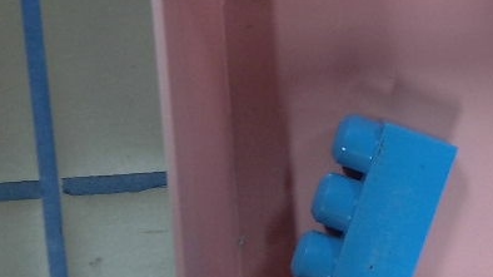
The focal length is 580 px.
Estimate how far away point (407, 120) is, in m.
0.317
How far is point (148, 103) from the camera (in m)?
0.317
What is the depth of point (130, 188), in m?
0.319
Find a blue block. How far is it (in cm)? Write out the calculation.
Location: (378, 213)
Opposite edges: (314, 198), (426, 237)
Apparent size = √((426 - 314)² + (237 - 198)²) = 119 px
True size ≈ 5.8 cm
Distance = focal length × true size / apparent size = 580 × 5.8 / 119 = 28.3 cm
